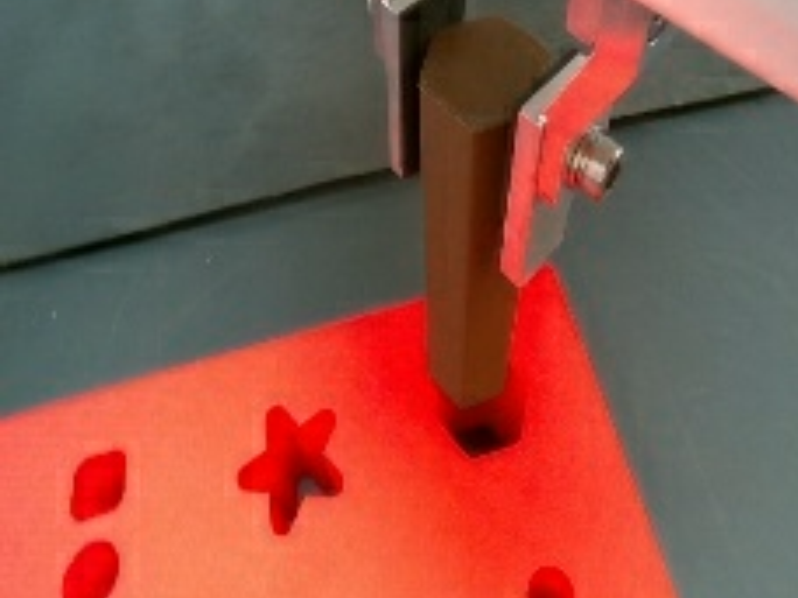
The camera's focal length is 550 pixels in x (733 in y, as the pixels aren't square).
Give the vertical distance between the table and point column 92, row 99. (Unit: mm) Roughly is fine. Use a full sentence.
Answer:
Relative to the table, the height of point column 92, row 99 is 49 millimeters.
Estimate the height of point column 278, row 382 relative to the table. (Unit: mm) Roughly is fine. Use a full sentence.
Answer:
Measured up from the table, point column 278, row 382 is at 49 millimeters.
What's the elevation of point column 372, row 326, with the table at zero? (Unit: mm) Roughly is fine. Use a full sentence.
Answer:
Measured up from the table, point column 372, row 326 is at 49 millimeters.
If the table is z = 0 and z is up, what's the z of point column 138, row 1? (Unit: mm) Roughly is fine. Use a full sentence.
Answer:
Point column 138, row 1 is 75 millimeters above the table.
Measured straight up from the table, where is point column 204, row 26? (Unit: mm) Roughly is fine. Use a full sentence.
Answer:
Point column 204, row 26 is 64 millimeters above the table.
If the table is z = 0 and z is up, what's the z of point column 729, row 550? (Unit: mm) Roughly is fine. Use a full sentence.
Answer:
Measured up from the table, point column 729, row 550 is at 0 millimeters.
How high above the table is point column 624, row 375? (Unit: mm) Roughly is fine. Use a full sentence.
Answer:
Relative to the table, the height of point column 624, row 375 is 0 millimeters.
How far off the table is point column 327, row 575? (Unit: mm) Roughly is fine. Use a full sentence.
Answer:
Relative to the table, the height of point column 327, row 575 is 49 millimeters.
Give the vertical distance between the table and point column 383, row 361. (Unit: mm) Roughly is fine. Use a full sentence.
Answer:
Relative to the table, the height of point column 383, row 361 is 49 millimeters.
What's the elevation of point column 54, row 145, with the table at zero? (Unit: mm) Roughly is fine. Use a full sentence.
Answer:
Relative to the table, the height of point column 54, row 145 is 38 millimeters.
